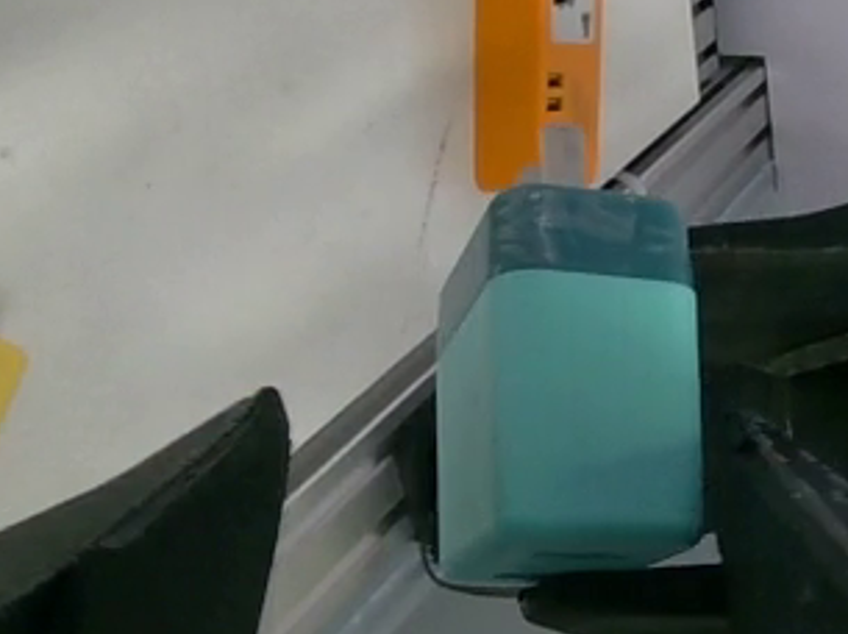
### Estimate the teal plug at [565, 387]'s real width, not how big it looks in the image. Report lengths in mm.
35 mm.

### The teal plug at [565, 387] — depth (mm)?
129 mm.

